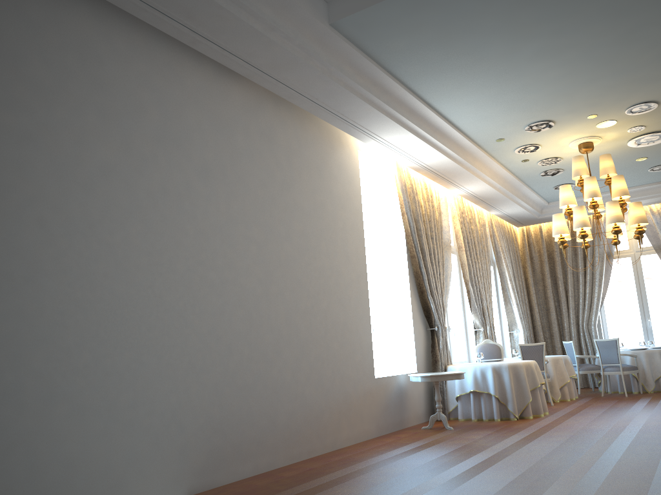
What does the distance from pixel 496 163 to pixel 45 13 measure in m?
7.67

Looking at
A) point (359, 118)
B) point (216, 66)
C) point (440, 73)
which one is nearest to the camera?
point (216, 66)

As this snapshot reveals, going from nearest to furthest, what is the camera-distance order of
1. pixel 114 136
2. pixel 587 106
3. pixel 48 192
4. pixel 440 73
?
pixel 48 192
pixel 114 136
pixel 440 73
pixel 587 106

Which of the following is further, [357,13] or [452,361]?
[452,361]

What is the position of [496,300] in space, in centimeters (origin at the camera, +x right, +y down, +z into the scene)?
(394, 126, 1356)

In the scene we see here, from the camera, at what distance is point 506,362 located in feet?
29.1

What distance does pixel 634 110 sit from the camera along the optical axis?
8.25 m

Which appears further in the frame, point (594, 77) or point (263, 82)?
point (594, 77)

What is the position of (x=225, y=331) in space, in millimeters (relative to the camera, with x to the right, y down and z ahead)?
(-1015, 815, 5540)

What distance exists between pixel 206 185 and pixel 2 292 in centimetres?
225

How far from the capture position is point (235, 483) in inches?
207

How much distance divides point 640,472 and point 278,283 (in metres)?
3.82

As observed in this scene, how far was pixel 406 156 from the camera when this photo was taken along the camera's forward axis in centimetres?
885

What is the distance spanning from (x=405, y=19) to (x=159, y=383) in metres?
4.12

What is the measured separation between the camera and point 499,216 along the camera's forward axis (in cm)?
1339

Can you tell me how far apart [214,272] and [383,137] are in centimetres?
358

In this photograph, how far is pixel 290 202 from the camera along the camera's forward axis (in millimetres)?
6798

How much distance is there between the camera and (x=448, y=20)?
5.72m

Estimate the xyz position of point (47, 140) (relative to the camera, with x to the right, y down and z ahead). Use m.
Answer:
(-2.11, -0.80, 4.28)

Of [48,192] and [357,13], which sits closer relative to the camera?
[48,192]

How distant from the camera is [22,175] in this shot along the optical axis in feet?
13.4

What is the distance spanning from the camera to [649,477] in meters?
4.50

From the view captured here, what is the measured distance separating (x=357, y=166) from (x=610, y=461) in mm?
4944
